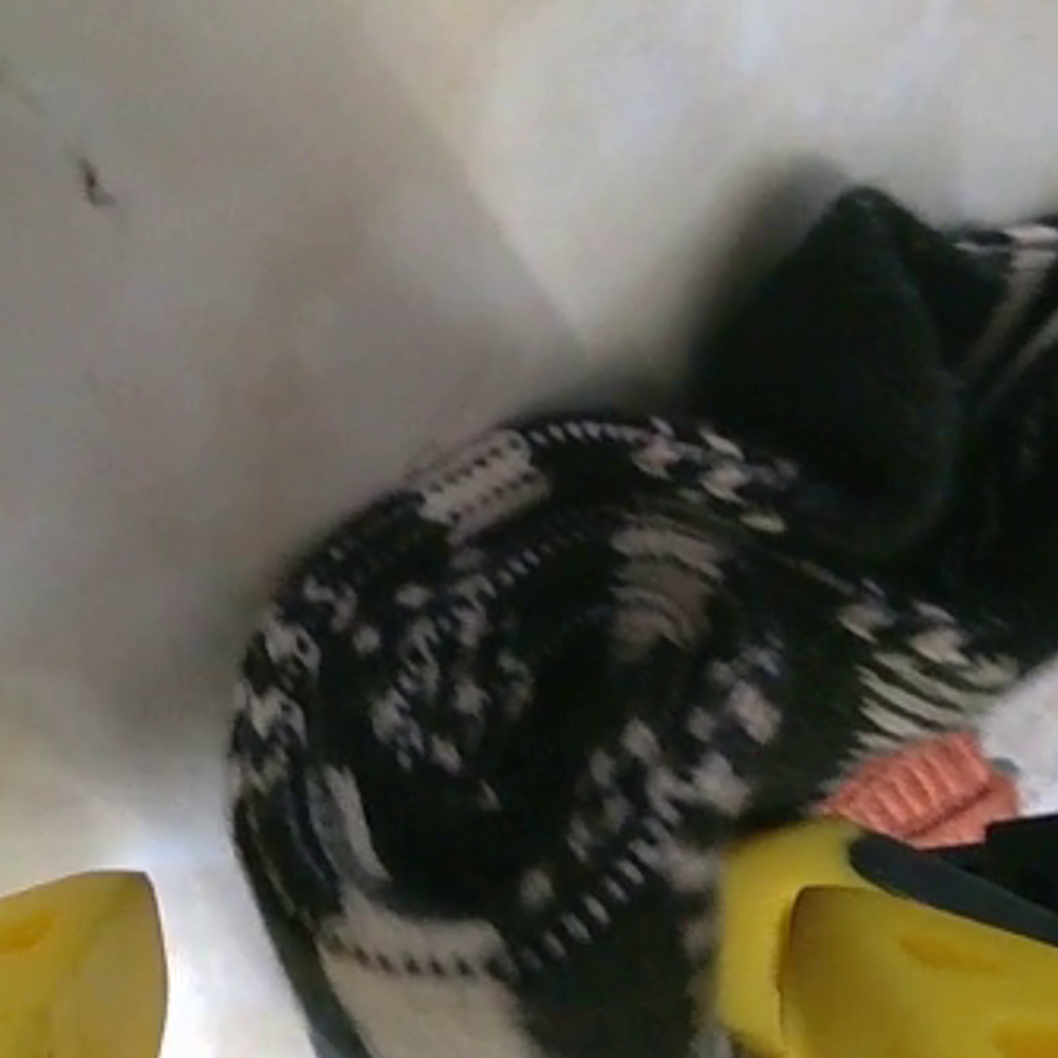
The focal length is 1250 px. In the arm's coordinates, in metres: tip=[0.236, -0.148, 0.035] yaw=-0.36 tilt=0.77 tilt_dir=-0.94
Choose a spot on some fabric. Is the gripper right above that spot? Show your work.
Fabric: at (617, 639)
Where the gripper would land: (476, 944)
Gap right in the picture ≈ 0.020 m
Gap up in the picture ≈ 0.014 m
Picture right, in the arm's axes = (cos(yaw), sin(yaw)) = (cos(-0.36), sin(-0.36)) = (0.936, -0.352)
Picture up, in the arm's axes = (-sin(yaw), cos(yaw)) = (0.352, 0.936)
Move = gap right × picture right + gap up × picture up = 0.020 × (0.936, -0.352) + 0.014 × (0.352, 0.936) = (0.024, 0.006) m
New position = tip + move = (0.236, -0.148) + (0.024, 0.006) = (0.260, -0.142) m
Distance to move = √(0.024² + 0.006²) = 0.025 m
Lined up (within 0.02 m)? 0.025 ≥ 0.02, so no
